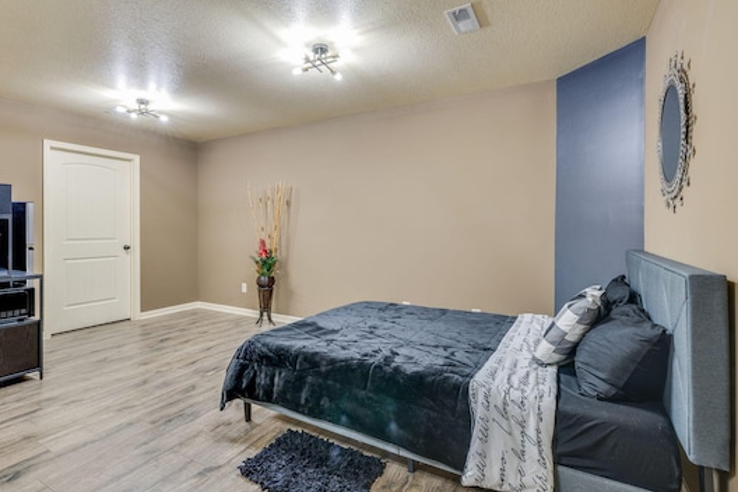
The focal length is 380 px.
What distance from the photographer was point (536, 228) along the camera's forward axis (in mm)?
3606

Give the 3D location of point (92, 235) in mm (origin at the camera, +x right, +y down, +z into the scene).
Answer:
(-3433, -129, 4461)

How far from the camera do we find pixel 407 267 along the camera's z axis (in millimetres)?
4194

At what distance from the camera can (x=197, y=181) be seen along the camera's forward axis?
5708 mm

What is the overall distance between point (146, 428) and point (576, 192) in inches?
142

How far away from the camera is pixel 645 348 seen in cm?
157

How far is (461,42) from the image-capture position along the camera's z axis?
107 inches

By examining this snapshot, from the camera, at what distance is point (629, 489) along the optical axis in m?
1.47

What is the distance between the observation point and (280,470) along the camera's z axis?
192 cm

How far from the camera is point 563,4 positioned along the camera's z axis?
2.31 meters

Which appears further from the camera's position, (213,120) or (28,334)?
(213,120)

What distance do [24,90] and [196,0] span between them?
269cm

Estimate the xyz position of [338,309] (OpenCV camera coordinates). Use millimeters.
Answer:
(-266, 532, 3204)

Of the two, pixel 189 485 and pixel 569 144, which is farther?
pixel 569 144

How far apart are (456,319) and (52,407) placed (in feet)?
9.51

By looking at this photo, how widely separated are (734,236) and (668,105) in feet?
3.54

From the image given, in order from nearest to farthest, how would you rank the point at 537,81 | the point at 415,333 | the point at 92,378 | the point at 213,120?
1. the point at 415,333
2. the point at 92,378
3. the point at 537,81
4. the point at 213,120

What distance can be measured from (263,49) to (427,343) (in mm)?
2343

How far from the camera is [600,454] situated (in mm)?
1511

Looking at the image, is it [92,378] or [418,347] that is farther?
[92,378]

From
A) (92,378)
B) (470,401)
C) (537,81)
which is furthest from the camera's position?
(537,81)

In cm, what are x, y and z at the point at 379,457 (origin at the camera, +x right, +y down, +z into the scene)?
(5, 114, 210)

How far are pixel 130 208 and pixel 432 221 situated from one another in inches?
155
